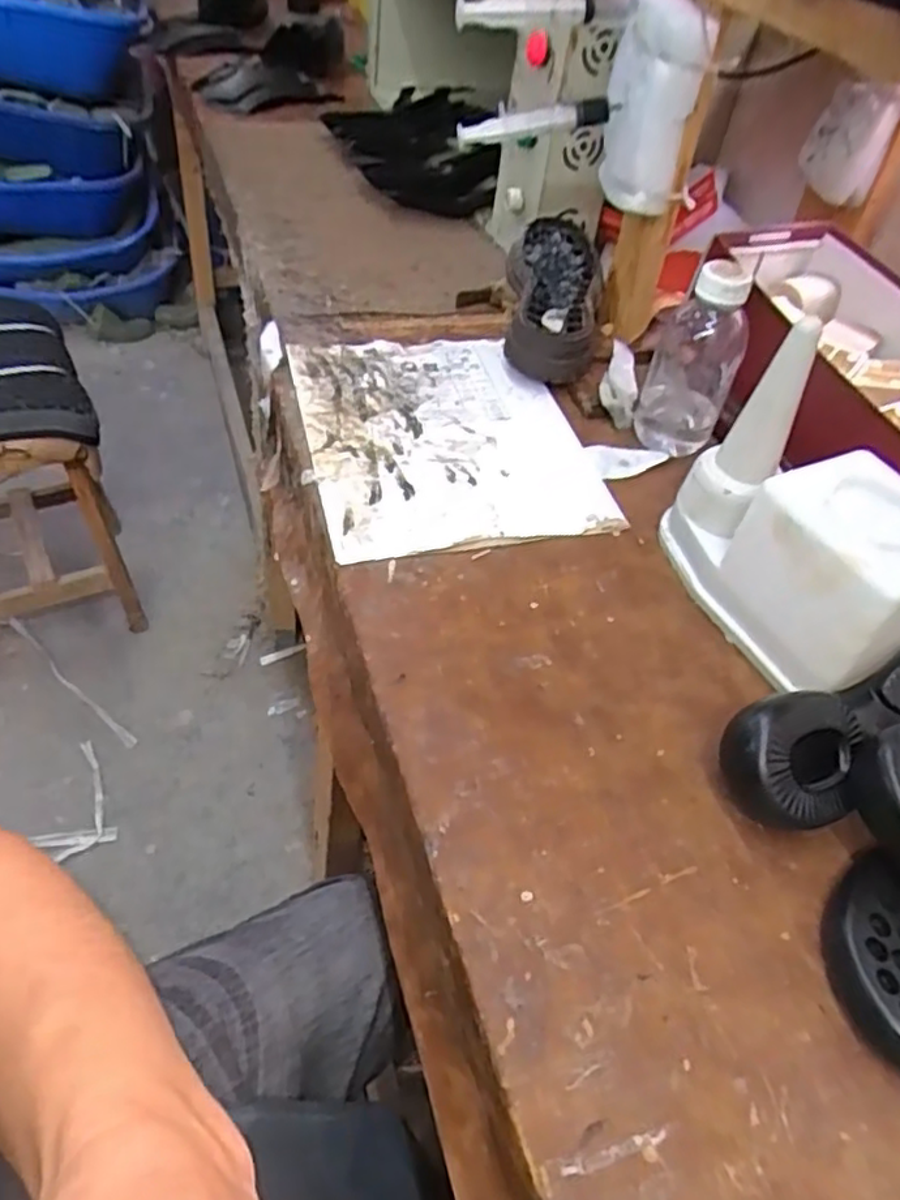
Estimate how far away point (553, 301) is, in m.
0.792
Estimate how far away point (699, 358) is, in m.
0.636
